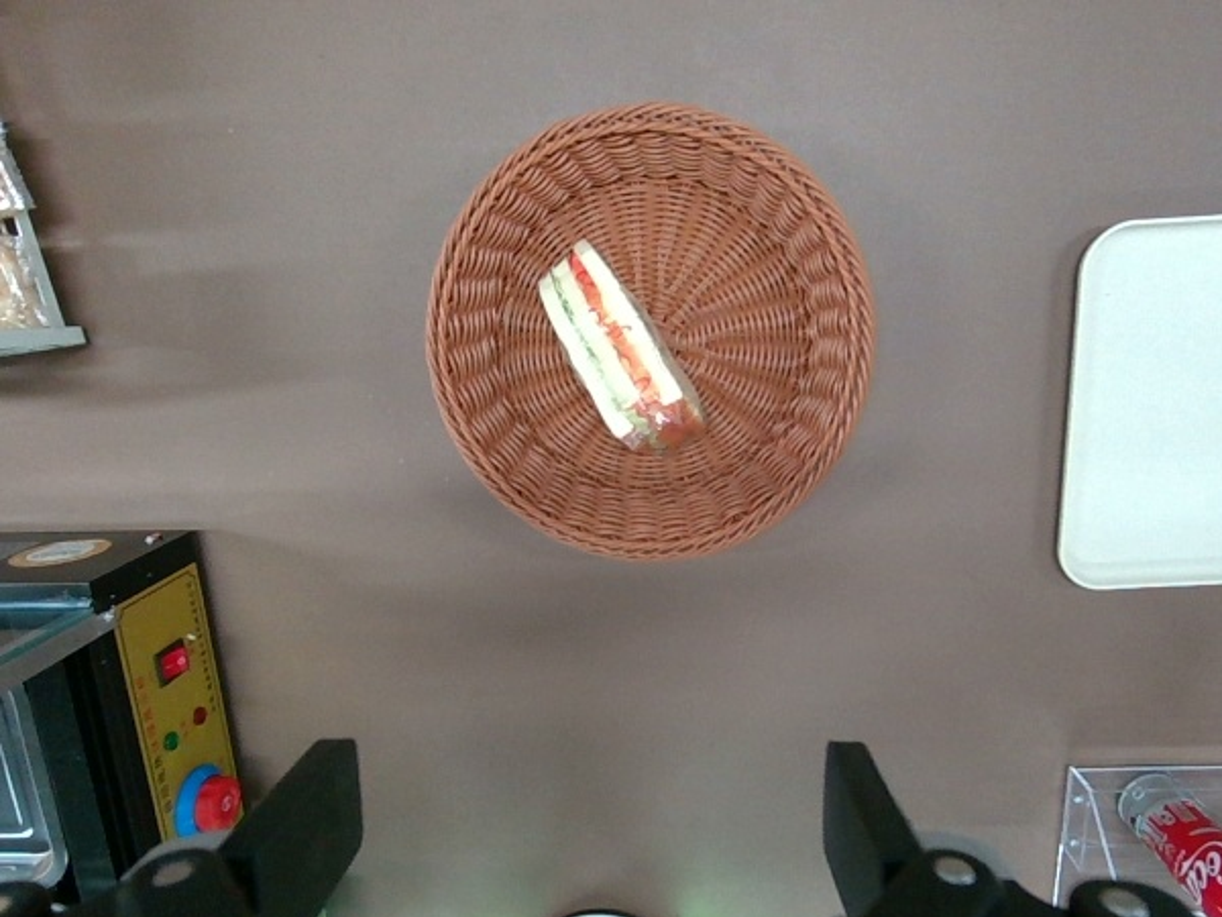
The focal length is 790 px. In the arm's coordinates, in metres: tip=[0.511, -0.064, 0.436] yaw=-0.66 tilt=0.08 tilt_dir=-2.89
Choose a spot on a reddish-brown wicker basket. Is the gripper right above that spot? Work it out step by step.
Reddish-brown wicker basket: pixel (717, 229)
Spot straight below the gripper: (666, 435)
Gap right in the picture ≈ 0.036 m
Gap up in the picture ≈ 0.143 m
Picture right, in the arm's axes = (cos(yaw), sin(yaw)) = (cos(-0.66), sin(-0.66)) = (0.790, -0.613)
Picture up, in the arm's axes = (-sin(yaw), cos(yaw)) = (0.613, 0.790)
Move = gap right × picture right + gap up × picture up = 0.036 × (0.790, -0.613) + 0.143 × (0.613, 0.790) = (0.116, 0.091) m
Goal = tip + move = (0.511, -0.064) + (0.116, 0.091) = (0.627, 0.027) m
Length of the move = √(0.116² + 0.091²) = 0.147 m
Lined up (within 0.02 m)? 0.147 ≥ 0.02, so no
